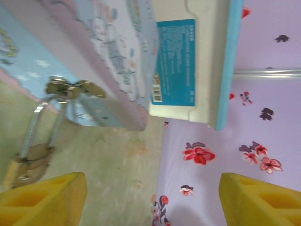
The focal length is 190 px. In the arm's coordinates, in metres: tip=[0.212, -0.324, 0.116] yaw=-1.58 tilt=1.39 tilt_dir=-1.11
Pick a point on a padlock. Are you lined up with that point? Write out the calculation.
Padlock: pixel (27, 162)
Where the gripper would land if it went straight down: (20, 158)
Offset right in the picture: about 0.003 m
Offset up in the picture: about -0.003 m
Picture right, in the arm's axes = (cos(yaw), sin(yaw)) = (cos(-1.58), sin(-1.58)) = (-0.009, -1.000)
Picture up, in the arm's axes = (-sin(yaw), cos(yaw)) = (1.000, -0.009)
Move = offset right * picture right + offset up * picture up = 0.003 * (-0.009, -1.000) + (-0.003) * (1.000, -0.009) = (-0.003, -0.003) m
Target = tip + move = (0.212, -0.324) + (-0.003, -0.003) = (0.209, -0.327) m
Length of the move = sqrt((-0.003)^2 + (-0.003)^2) = 0.004 m
Lined up (within 0.02 m)? 0.004 < 0.02, so yes
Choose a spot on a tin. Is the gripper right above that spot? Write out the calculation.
Tin: pixel (94, 56)
Where the gripper would land if it went straight down: (20, 158)
Offset right in the picture: about -0.007 m, after correcting for the viewing angle (in raw pixels, the point is right of the landing spot)
Offset up in the picture: about 0.058 m
Picture right, in the arm's axes = (cos(yaw), sin(yaw)) = (cos(-1.58), sin(-1.58)) = (-0.009, -1.000)
Picture up, in the arm's axes = (-sin(yaw), cos(yaw)) = (1.000, -0.009)
Move = offset right * picture right + offset up * picture up = -0.007 * (-0.009, -1.000) + 0.058 * (1.000, -0.009) = (0.058, 0.006) m
Target = tip + move = (0.212, -0.324) + (0.058, 0.006) = (0.270, -0.318) m
Length of the move = sqrt(0.058^2 + 0.006^2) = 0.058 m
Lined up (within 0.02 m)? 0.058 >= 0.02, so no
